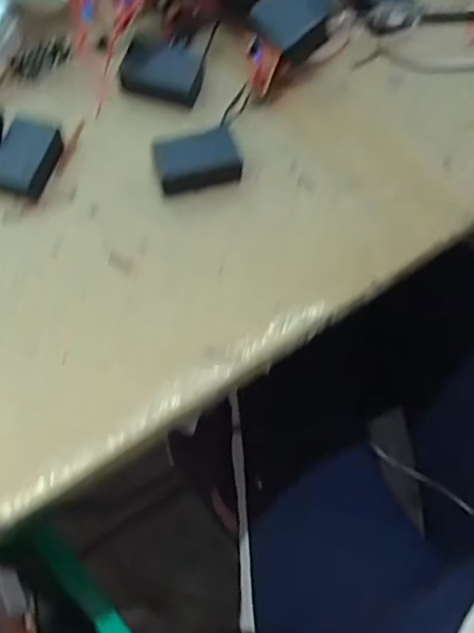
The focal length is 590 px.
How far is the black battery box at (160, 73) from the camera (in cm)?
37.0
